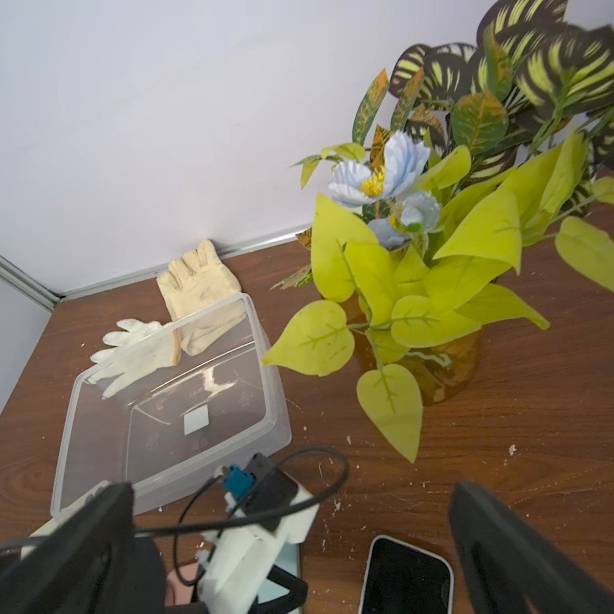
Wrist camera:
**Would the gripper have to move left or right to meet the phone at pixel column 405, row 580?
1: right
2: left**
1

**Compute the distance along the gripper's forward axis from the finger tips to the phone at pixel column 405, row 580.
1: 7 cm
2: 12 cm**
2

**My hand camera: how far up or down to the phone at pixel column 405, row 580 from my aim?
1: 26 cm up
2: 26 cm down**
2

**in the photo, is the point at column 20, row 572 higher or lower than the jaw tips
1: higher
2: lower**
2

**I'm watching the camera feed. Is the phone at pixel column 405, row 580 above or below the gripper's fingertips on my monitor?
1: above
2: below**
2

